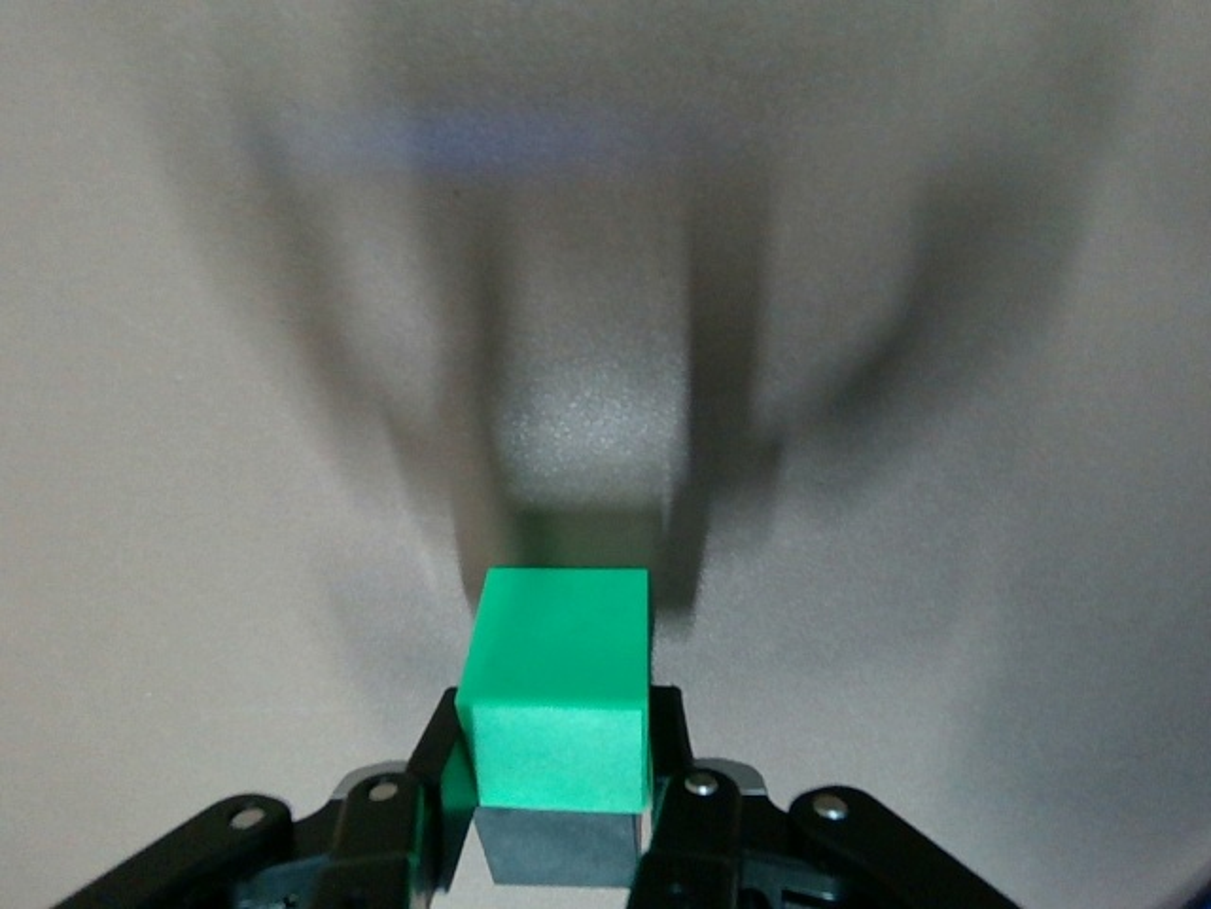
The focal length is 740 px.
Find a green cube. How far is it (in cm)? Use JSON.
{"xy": [553, 692], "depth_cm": 13.3}
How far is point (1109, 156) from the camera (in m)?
0.110
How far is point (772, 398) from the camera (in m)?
0.137
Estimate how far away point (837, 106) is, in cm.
10.8
